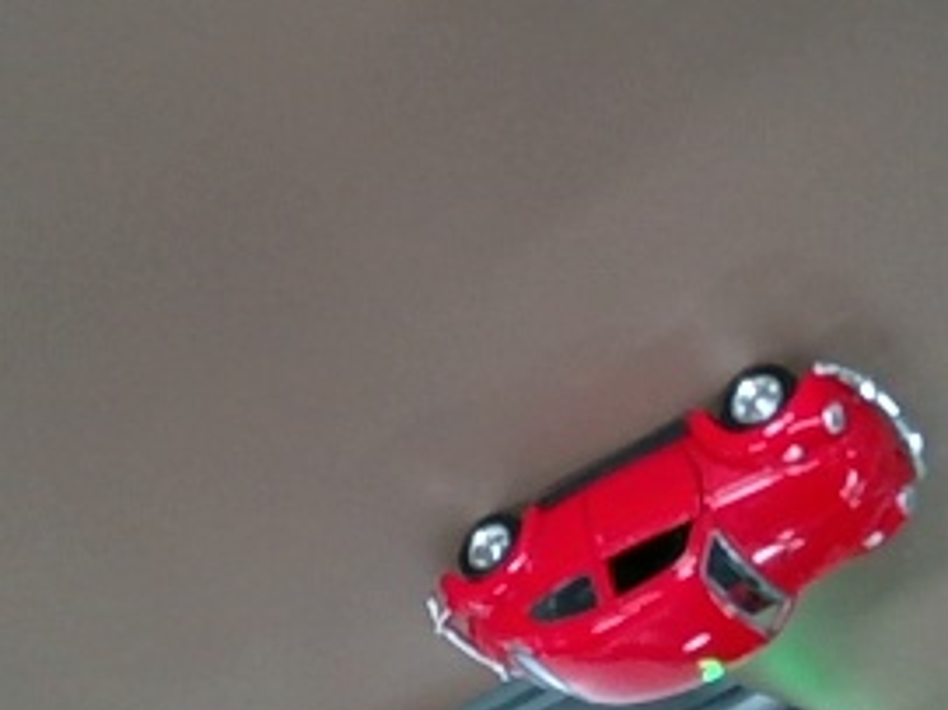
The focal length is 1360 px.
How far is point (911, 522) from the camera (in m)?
0.322
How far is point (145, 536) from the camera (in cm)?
30.5
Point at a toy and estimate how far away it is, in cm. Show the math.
Position in the image: (652, 568)
Edges: (483, 662), (907, 424)
Size in the image = √((907 - 483)² + (662 - 424)²) = 486 px
Physical size ≈ 10.6 cm
Depth = focal length × physical size / size in the image = 1360 × 10.6 / 486 = 29.7 cm
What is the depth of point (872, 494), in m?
0.275
